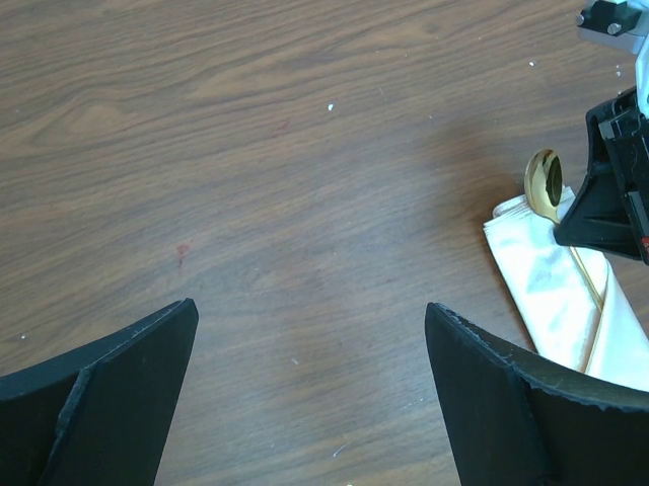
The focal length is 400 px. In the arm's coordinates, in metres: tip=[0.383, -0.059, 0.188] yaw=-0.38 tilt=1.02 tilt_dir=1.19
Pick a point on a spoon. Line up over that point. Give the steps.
Spoon: pixel (547, 182)
Spot straight below the gripper: (314, 314)
Error right in the image ~ 0.175 m
Error up in the image ~ 0.099 m
Image right, in the arm's axes = (cos(yaw), sin(yaw)) = (cos(-0.38), sin(-0.38)) = (0.929, -0.371)
Image up, in the arm's axes = (-sin(yaw), cos(yaw)) = (0.371, 0.929)
Move = error right * image right + error up * image up = 0.175 * (0.929, -0.371) + 0.099 * (0.371, 0.929) = (0.199, 0.027) m
Target = tip + move = (0.383, -0.059) + (0.199, 0.027) = (0.582, -0.032) m
Distance to move = sqrt(0.199**2 + 0.027**2) = 0.201 m
Lined up to begin with (within 0.02 m)? 0.201 >= 0.02, so no
